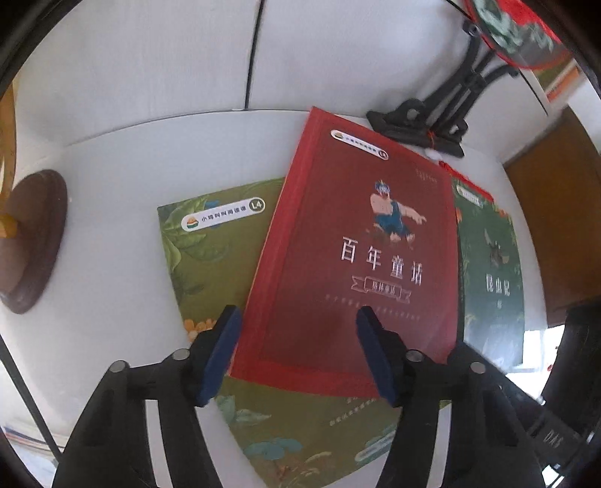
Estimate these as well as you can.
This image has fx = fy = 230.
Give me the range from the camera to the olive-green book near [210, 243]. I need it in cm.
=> 14.2
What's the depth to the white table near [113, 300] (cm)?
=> 12.0
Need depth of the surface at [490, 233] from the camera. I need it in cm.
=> 21.4
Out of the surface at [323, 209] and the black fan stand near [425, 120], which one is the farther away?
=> black fan stand near [425, 120]
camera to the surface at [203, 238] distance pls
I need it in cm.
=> 14.2
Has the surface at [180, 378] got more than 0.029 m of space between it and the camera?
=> Yes.
